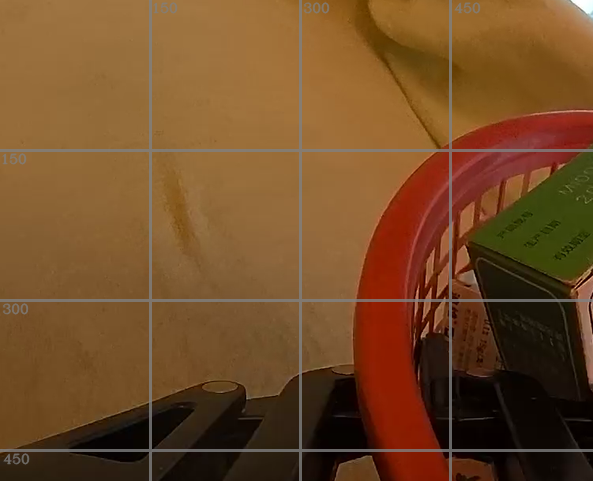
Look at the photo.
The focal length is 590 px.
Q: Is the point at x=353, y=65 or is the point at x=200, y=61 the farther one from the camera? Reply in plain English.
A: Of the point at x=353, y=65 and the point at x=200, y=61, the more distant from the viewpoint is the point at x=353, y=65.
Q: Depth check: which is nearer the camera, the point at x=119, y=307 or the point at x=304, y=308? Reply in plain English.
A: Weighing the point at x=119, y=307 against the point at x=304, y=308 for camera distance, the nearer is the point at x=119, y=307.
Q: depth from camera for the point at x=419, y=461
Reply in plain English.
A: The camera sees the point at x=419, y=461 at a depth of 77 mm.
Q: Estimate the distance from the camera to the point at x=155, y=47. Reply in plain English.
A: Measured from the camera, the point at x=155, y=47 is 428 mm away.
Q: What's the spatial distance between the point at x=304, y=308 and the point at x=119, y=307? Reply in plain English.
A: The segment joining the point at x=304, y=308 and the point at x=119, y=307 has a length of 102 mm.
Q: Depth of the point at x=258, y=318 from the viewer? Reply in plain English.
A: Seen from the camera, the point at x=258, y=318 lies at a depth of 304 mm.
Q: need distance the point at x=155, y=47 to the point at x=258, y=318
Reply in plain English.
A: From the point at x=155, y=47 to the point at x=258, y=318 it is 242 mm.
